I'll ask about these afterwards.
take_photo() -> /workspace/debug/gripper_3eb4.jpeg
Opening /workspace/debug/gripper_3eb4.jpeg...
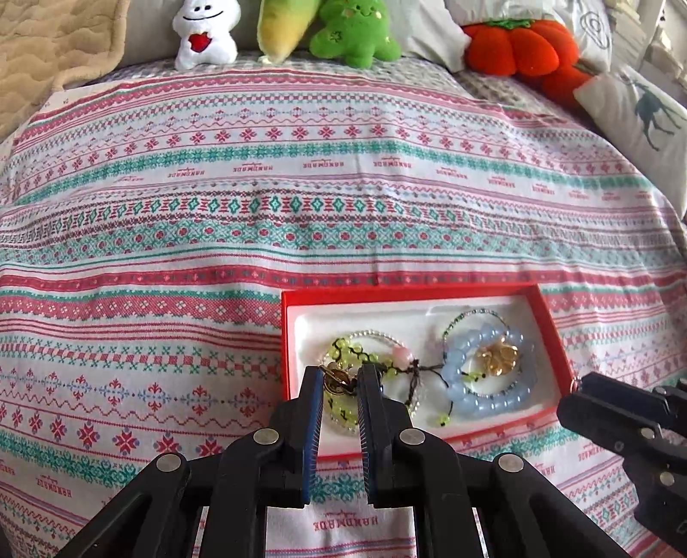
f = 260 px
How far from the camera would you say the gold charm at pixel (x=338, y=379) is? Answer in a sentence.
The z-distance from the camera to the gold charm at pixel (x=338, y=379) is 16.6 centimetres.

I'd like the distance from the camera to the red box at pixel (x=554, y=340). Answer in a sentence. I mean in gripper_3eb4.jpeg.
The z-distance from the camera to the red box at pixel (x=554, y=340) is 18.1 centimetres.

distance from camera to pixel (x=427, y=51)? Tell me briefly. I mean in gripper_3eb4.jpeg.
The z-distance from the camera to pixel (x=427, y=51) is 54.2 centimetres.

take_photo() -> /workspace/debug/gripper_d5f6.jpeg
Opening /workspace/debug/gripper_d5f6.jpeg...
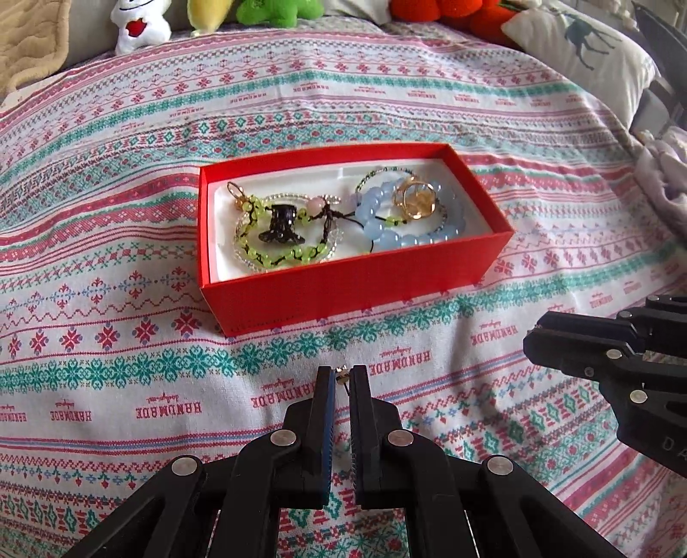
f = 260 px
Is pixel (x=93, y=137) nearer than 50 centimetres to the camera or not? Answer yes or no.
Yes.

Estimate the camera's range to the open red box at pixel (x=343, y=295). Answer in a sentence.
The z-distance from the camera to the open red box at pixel (x=343, y=295) is 17.7 centimetres.

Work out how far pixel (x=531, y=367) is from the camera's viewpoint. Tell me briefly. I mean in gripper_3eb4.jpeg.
The image puts pixel (x=531, y=367) at a depth of 18.5 centimetres.

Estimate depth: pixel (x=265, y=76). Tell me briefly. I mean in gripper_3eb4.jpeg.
The image puts pixel (x=265, y=76) at a depth of 33.6 centimetres.

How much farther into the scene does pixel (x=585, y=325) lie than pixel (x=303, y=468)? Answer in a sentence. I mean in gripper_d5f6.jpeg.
The distance from the camera to pixel (x=585, y=325) exceeds that to pixel (x=303, y=468) by 5.1 centimetres.

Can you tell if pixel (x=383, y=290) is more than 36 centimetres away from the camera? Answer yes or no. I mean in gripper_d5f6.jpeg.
No.

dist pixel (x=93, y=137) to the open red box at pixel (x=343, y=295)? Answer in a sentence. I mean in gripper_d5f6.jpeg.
A string stretched from pixel (x=93, y=137) to the open red box at pixel (x=343, y=295) would measure 36.0 centimetres.

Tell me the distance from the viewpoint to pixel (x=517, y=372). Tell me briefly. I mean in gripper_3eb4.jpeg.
Measured from the camera, pixel (x=517, y=372) is 18.5 centimetres away.

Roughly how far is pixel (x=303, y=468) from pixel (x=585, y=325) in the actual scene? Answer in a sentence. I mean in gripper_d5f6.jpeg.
Pixel (x=585, y=325) lies at a distance from pixel (x=303, y=468) of about 14.1 centimetres.

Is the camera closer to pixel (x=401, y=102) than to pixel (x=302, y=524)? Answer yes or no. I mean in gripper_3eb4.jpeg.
No.

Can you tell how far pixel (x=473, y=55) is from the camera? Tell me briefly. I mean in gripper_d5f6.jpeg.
From the lens, pixel (x=473, y=55) is about 37.4 centimetres away.

